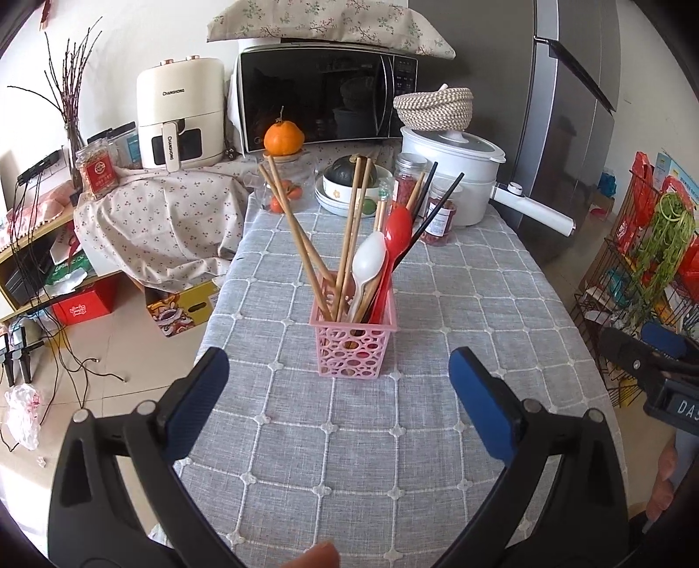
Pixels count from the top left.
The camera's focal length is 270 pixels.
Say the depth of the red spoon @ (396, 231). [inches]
Looks like 10 in.
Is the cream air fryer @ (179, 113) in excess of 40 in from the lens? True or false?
false
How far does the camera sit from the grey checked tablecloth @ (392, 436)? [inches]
I'd estimate 9 in.
